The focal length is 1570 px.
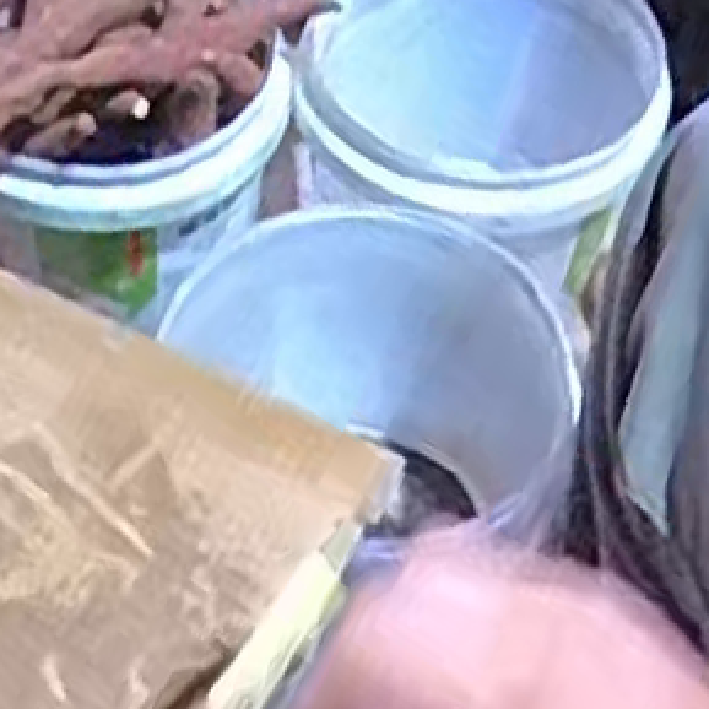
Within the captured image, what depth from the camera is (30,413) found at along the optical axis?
589mm

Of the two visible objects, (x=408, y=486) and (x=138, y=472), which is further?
(x=408, y=486)

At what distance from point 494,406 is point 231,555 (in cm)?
35.0

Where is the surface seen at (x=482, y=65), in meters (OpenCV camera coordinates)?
(0.084, -0.191, 1.035)

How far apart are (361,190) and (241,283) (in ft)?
0.297

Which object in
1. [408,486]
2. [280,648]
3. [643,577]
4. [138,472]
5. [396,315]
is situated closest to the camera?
[280,648]

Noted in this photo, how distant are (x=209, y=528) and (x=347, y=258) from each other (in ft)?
1.089

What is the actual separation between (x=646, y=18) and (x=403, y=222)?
0.207 m

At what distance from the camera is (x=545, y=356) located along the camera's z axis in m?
0.827

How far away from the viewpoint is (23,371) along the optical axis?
1.972 ft

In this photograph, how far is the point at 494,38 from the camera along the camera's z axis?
3.335ft

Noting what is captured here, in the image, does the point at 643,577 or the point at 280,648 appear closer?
the point at 280,648

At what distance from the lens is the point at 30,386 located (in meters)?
0.597

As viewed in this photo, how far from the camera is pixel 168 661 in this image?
0.536 m

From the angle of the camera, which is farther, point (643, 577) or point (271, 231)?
point (271, 231)

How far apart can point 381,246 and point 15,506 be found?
13.12 inches

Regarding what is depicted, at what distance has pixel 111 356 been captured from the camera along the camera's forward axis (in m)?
0.605

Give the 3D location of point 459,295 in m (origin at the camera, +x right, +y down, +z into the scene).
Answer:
(0.056, -0.031, 0.839)

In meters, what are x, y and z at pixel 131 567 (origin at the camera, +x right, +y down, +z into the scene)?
(-0.079, 0.076, 0.555)

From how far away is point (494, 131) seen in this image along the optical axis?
106.4 centimetres

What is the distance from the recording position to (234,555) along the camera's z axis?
559mm

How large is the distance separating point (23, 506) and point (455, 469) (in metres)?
0.423

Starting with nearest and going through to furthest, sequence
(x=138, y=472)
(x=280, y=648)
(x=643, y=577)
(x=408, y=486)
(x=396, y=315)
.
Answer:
(x=280, y=648)
(x=643, y=577)
(x=138, y=472)
(x=396, y=315)
(x=408, y=486)
